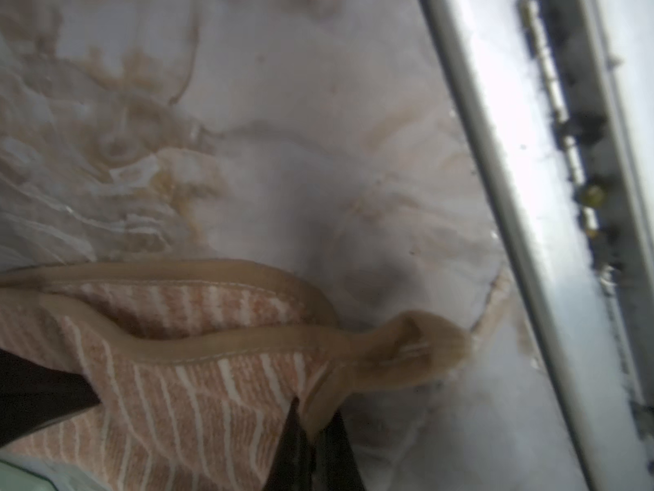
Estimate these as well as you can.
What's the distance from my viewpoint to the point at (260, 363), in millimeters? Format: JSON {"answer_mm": 89}
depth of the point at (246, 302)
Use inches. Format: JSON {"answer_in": 3.4}
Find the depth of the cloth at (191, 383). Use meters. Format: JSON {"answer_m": 0.103}
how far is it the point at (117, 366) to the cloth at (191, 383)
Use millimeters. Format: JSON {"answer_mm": 40}
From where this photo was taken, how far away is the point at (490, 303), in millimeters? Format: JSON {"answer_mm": 65}
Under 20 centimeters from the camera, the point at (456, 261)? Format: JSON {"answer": true}
